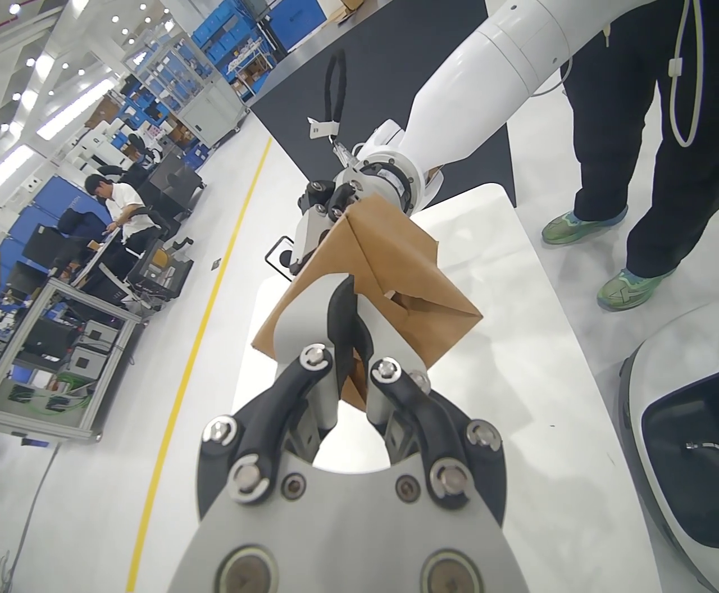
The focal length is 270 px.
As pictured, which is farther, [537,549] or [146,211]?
[146,211]

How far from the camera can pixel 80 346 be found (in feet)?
7.429

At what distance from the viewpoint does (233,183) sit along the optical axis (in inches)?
140.78

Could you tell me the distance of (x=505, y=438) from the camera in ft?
0.961

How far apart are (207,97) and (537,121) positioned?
569.7 centimetres

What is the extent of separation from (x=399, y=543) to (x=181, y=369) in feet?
7.728

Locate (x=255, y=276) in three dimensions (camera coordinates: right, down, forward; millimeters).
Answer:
(-735, -179, 2070)

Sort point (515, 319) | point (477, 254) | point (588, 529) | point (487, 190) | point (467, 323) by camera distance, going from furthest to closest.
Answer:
point (487, 190) > point (477, 254) > point (515, 319) > point (588, 529) > point (467, 323)

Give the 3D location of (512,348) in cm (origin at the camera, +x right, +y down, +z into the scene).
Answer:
(20.4, 6.2, 33.3)

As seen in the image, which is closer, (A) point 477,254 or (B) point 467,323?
(B) point 467,323

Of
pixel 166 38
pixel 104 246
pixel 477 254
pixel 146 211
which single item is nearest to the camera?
pixel 477 254

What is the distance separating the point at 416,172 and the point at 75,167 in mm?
4835

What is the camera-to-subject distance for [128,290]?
103.03 inches

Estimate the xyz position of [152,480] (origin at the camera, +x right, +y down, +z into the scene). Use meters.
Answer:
(-1.221, 1.118, 1.556)

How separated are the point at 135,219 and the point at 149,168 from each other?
1.710 m

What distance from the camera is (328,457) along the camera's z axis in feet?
1.300

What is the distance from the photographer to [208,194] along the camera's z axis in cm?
402.3

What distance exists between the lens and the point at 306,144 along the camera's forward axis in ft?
3.132

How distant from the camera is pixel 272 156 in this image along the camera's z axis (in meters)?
3.275

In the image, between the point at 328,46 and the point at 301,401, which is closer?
the point at 301,401

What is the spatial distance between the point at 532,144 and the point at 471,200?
1.273 meters

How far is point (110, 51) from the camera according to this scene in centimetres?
464.9

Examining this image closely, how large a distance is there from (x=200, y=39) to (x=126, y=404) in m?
6.905
